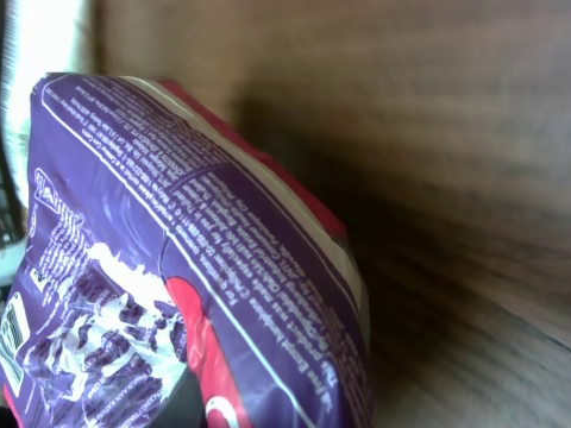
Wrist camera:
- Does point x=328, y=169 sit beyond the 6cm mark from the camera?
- yep
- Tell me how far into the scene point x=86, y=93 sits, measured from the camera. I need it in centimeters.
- about 9cm
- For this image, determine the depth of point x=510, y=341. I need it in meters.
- about 0.10m
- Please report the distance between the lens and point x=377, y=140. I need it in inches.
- about 4in
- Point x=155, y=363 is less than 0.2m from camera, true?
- yep
